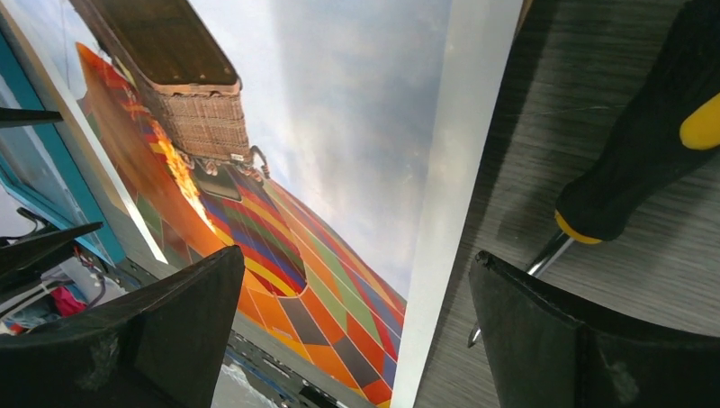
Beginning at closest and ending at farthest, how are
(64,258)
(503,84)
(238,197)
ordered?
1. (503,84)
2. (238,197)
3. (64,258)

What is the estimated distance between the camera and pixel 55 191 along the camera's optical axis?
1.832 ft

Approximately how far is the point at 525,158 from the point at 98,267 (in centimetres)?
69.7

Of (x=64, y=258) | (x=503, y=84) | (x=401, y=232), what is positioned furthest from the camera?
(x=64, y=258)

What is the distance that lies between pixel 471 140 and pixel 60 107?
0.387 metres

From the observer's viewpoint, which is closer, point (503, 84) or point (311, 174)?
point (503, 84)

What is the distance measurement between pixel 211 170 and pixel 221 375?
0.413 meters

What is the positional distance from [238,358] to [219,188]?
297 millimetres

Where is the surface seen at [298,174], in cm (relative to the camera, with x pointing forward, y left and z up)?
(18.1, 2.9, 1.4)

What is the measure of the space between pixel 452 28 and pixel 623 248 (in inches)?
3.57

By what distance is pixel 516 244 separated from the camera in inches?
5.94

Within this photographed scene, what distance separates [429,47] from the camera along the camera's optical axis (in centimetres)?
11.0

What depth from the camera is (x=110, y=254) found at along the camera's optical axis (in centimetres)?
49.9

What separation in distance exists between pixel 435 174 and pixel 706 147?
7.2 cm

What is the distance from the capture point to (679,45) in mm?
80

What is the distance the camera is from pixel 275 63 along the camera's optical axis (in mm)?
146

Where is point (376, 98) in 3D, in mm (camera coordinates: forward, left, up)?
(131, -6, 35)

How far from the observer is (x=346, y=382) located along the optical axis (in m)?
0.310

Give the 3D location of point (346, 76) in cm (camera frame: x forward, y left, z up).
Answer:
(13.2, 0.4, 4.3)

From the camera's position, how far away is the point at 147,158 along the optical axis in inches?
10.56

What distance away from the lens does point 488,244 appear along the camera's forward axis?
15.9 cm

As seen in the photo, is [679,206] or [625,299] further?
[625,299]
